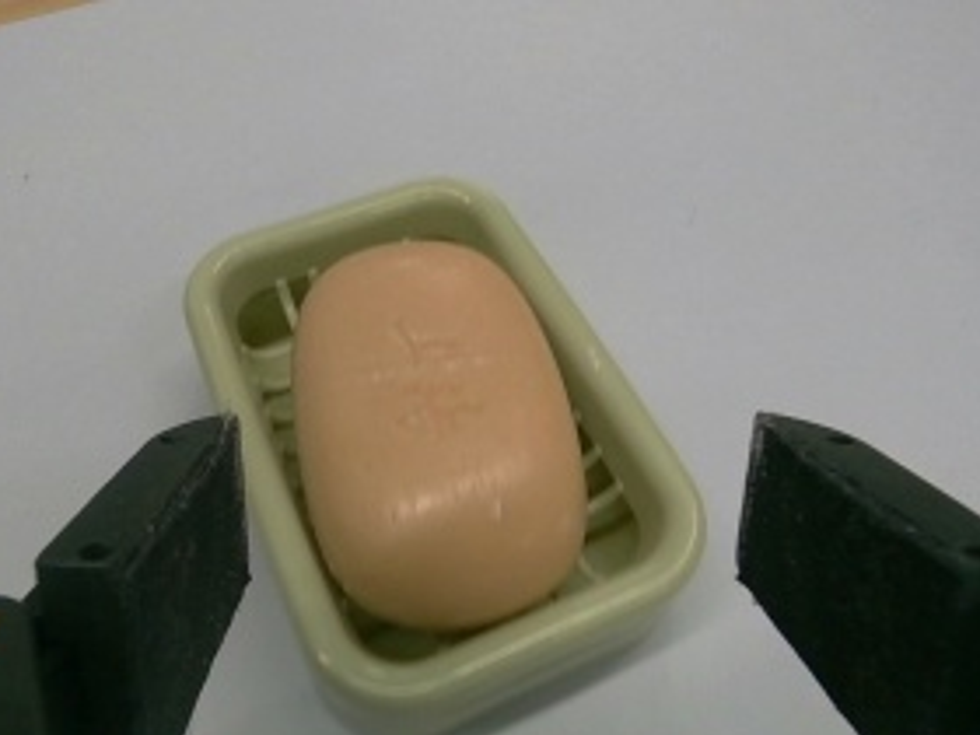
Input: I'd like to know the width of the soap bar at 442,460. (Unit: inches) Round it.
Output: 2 in
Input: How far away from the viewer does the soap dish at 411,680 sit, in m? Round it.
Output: About 0.13 m from the camera.
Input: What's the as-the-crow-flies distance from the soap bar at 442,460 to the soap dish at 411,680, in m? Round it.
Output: Estimated: 0.04 m.
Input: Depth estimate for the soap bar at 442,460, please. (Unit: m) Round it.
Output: I'd say 0.14 m.
